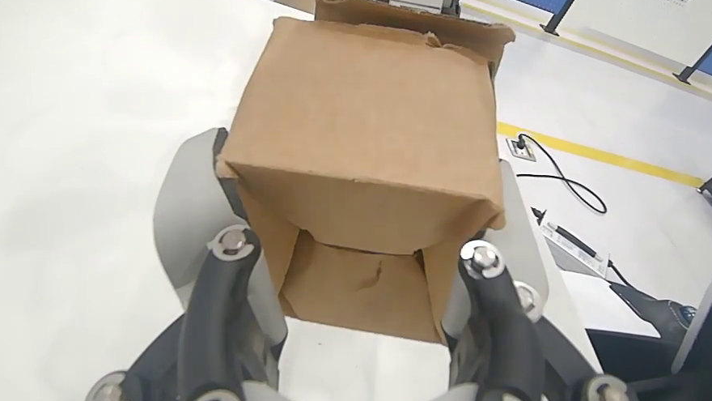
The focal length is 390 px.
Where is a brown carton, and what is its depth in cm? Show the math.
Location: (358, 152)
Endpoints: (227, 139), (501, 191)
Size in pixels = sqrt((501 - 227)^2 + (191 - 139)^2) = 279 px
Physical size: about 7.5 cm
Depth = focal length * physical size / size in pixels = 390 * 7.5 / 279 = 10.5 cm
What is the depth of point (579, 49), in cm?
311.6
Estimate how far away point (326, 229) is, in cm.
12.7
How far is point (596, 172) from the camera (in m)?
1.809
